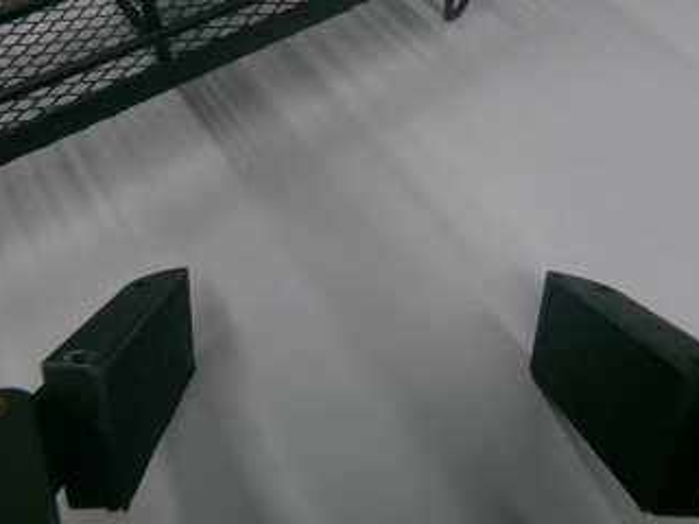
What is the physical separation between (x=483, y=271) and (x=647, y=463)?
6.3cm

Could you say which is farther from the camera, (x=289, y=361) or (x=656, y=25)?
(x=656, y=25)

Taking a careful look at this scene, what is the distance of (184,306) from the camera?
88 mm

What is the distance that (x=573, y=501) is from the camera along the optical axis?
104mm

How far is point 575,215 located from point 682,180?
0.119 feet

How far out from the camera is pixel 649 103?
157 mm

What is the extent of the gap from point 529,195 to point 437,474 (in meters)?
0.08

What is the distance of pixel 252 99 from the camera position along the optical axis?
150mm

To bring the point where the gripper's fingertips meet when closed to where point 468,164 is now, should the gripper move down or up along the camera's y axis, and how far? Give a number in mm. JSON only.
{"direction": "up", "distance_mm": 35}

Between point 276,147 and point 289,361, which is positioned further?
point 276,147

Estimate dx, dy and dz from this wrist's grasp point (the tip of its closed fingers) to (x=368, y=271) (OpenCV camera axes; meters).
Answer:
(0.004, -0.004, 0.012)

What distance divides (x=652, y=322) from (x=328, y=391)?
0.07 m

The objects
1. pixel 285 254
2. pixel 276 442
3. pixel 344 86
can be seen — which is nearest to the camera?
pixel 276 442

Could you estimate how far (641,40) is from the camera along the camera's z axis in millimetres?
170

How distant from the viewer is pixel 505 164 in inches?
5.65

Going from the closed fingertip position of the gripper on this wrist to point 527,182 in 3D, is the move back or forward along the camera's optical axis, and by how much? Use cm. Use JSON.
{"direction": "forward", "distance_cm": 2.8}

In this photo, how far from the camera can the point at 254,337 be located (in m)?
0.12

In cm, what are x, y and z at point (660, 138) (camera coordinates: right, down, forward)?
(9.5, -3.8, 15.1)

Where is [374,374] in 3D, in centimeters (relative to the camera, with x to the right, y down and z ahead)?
(0.6, 2.7, 11.3)

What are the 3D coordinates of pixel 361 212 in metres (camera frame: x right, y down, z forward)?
(0.003, -0.014, 0.133)

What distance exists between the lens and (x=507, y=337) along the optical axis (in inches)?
4.70

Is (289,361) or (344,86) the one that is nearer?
(289,361)

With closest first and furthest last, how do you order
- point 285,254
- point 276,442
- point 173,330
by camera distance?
point 173,330, point 276,442, point 285,254

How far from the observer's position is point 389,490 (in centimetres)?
10.2

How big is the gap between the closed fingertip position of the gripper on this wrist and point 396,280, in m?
0.02

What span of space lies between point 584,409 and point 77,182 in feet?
0.45
